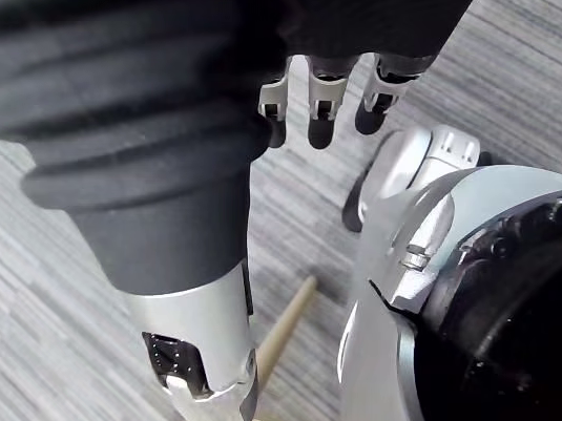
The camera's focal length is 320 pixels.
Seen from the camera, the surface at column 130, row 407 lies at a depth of 81.2 cm.
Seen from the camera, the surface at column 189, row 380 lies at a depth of 7.4 cm.
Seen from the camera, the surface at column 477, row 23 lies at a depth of 53.8 cm.
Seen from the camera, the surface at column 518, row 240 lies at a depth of 9.5 cm.
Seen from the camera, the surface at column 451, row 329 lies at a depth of 9.7 cm.
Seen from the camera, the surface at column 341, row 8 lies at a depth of 7.0 cm.
